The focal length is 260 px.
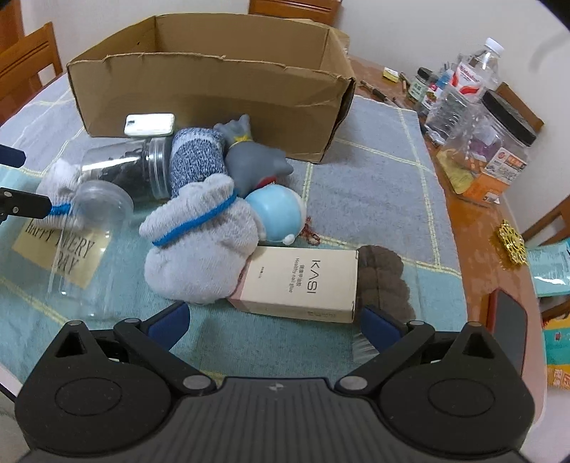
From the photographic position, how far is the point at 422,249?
23.6cm

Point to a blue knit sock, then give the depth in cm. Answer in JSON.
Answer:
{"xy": [198, 160], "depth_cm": 17.4}

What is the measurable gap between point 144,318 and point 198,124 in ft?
0.605

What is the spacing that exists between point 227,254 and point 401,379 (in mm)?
122

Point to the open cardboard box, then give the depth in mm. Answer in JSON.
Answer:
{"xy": [213, 88], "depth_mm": 197}

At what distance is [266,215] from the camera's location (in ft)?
0.591

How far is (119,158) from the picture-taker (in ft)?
0.580

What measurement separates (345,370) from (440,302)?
115 millimetres

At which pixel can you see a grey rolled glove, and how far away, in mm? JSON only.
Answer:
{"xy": [203, 242], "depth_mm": 151}

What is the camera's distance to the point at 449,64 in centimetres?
32.5

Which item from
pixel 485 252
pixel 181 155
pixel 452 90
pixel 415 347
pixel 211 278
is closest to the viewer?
pixel 415 347

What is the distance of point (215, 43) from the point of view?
0.324 metres

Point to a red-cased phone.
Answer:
(508, 327)

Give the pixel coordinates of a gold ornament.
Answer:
(511, 245)

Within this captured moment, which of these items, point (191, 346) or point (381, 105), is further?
point (381, 105)

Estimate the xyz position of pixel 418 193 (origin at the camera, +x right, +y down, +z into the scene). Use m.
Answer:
(0.169, -0.061, 0.278)

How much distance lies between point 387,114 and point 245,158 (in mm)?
300

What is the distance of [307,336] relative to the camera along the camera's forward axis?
17.9 cm

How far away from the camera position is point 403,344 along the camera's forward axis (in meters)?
0.073

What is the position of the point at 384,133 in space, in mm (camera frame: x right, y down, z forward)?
(158, -160, 336)

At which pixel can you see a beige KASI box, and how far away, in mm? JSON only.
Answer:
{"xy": [299, 284], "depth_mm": 154}

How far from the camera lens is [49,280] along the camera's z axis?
161mm

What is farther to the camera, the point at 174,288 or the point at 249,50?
the point at 249,50
